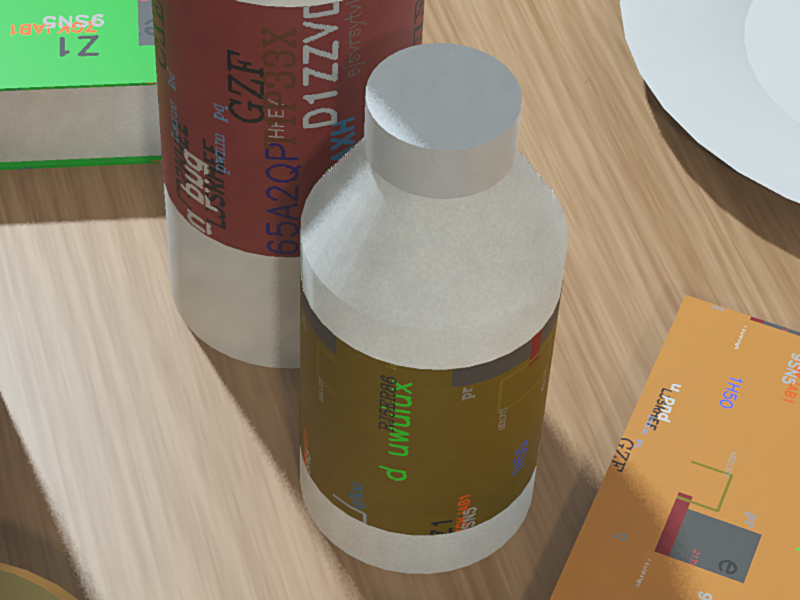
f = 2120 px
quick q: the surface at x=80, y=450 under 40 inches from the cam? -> yes
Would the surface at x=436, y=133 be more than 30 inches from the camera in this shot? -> no
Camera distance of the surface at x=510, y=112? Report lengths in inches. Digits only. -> 15.8
